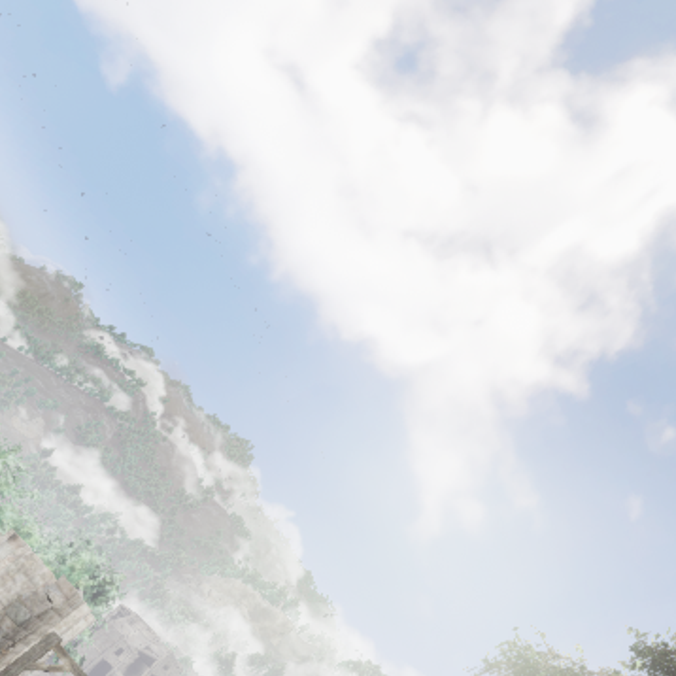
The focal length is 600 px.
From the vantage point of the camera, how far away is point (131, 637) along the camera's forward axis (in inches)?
3033

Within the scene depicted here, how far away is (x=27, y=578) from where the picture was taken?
31183 millimetres

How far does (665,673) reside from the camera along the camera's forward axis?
1035 cm

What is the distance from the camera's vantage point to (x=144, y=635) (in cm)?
7950

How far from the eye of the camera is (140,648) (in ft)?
249

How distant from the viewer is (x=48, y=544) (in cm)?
4339

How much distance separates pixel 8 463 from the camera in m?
38.2
